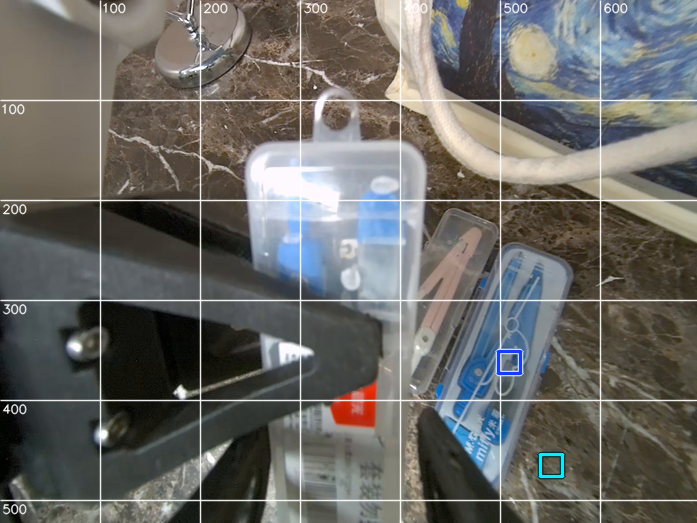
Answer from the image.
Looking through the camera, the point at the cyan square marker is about 190mm away.
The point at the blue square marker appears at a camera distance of 202mm.
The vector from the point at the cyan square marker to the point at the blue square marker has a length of 62mm.
